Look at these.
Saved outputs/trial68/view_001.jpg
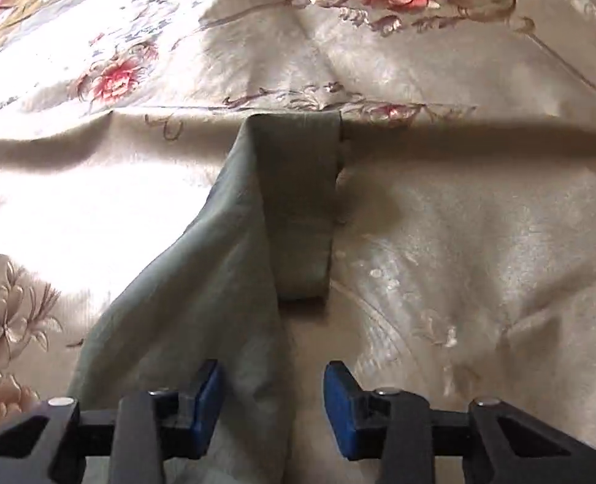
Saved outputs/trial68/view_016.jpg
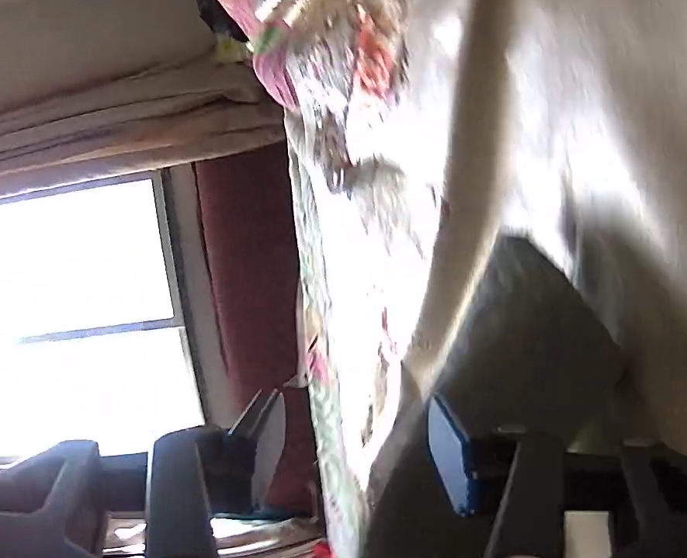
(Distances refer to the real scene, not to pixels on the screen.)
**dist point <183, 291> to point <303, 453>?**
around 0.818 m

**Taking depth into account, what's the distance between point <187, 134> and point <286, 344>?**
around 0.869 m

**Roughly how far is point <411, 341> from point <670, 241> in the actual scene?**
around 0.314 m

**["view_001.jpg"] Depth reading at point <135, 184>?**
around 0.256 m

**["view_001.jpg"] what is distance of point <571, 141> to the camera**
around 0.197 m

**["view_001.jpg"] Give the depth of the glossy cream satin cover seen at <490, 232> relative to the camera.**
around 0.185 m

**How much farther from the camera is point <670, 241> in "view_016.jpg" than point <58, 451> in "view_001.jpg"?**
0.067 m

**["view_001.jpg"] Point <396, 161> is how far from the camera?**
around 0.217 m

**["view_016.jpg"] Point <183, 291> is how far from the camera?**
around 2.306 m

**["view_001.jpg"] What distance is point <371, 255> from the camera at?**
around 0.190 m

